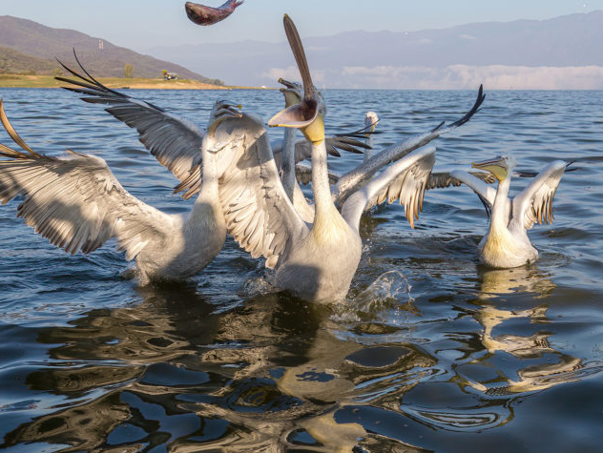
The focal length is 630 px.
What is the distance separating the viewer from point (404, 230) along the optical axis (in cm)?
937

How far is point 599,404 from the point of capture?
155 inches

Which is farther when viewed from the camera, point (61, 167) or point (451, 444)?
point (61, 167)

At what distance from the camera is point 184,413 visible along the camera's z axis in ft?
12.3

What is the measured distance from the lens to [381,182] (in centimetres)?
656

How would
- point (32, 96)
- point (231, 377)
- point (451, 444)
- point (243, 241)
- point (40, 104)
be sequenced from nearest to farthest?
point (451, 444), point (231, 377), point (243, 241), point (40, 104), point (32, 96)

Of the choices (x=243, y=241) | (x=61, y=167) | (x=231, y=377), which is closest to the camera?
(x=231, y=377)

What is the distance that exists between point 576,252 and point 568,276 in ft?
3.82

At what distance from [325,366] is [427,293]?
2153mm

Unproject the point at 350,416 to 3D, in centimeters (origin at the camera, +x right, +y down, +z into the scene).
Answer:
(30, 114, 379)

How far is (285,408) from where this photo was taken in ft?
12.7

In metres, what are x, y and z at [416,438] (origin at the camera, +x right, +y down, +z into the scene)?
(0.65, 1.19, 3.54)

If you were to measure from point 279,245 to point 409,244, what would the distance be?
2576mm

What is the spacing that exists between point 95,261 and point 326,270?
3.10m

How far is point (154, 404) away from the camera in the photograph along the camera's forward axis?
3868 millimetres

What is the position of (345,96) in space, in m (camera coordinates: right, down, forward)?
(4.28, -12.52, 61.22)

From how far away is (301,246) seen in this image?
5846 millimetres

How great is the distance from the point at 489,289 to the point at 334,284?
5.97 ft

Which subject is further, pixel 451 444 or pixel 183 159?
pixel 183 159

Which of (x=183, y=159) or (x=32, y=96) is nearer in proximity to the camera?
(x=183, y=159)

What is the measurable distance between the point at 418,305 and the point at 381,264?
1479 millimetres

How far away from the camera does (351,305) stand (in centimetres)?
603

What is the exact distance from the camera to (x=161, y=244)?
6.46 metres
